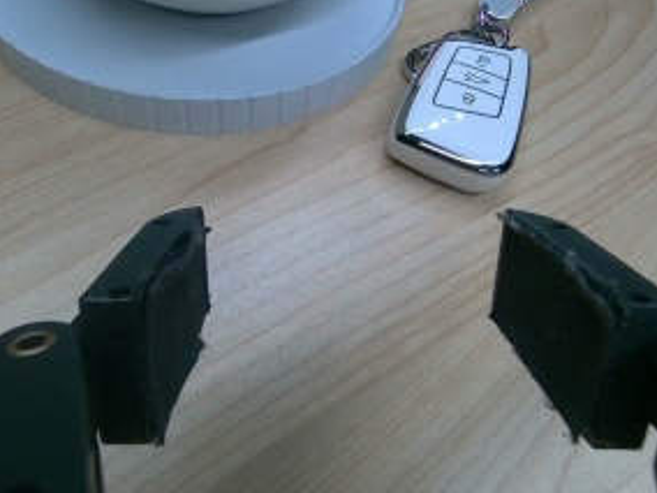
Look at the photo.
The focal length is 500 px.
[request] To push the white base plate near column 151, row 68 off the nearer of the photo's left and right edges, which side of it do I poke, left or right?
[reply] right
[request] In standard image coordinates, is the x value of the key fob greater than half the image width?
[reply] yes
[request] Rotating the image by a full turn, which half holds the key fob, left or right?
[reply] right
